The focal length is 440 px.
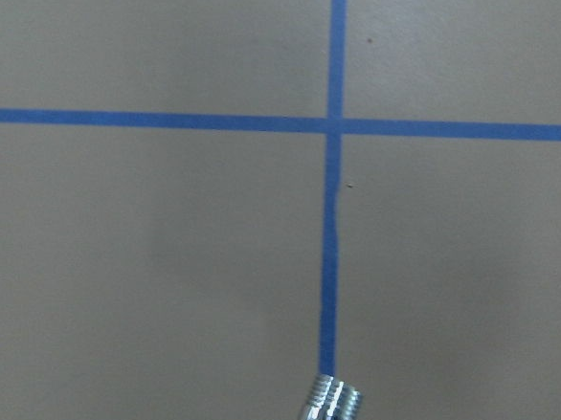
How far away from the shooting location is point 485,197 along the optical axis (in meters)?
0.272

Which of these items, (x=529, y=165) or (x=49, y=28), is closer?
(x=529, y=165)

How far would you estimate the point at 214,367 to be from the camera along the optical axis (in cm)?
27.2

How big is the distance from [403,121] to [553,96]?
9.2 centimetres

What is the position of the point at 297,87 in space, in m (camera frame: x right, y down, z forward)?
(0.011, -0.080, 0.290)

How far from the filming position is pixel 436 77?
0.283 meters

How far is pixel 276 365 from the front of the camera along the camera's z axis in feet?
0.887

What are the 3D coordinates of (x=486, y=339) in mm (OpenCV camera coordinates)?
(122, 77, 263)

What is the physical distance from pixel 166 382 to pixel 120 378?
0.030 meters

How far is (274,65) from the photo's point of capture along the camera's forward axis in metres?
0.293

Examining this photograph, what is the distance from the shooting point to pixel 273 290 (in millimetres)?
276

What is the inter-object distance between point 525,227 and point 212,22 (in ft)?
0.786

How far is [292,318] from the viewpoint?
0.273 m

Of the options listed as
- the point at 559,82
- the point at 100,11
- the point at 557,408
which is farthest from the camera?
the point at 100,11

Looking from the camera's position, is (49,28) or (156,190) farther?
(49,28)

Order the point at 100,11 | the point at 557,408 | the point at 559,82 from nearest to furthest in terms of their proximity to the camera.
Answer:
the point at 557,408
the point at 559,82
the point at 100,11

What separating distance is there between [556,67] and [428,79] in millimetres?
78

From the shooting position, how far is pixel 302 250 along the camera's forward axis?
0.278 m

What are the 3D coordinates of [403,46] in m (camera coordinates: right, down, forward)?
(0.079, -0.106, 0.287)

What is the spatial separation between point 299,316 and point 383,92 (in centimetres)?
15.2

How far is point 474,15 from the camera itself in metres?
0.285

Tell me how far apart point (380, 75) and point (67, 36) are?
8.58 inches

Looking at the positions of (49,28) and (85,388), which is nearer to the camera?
(85,388)
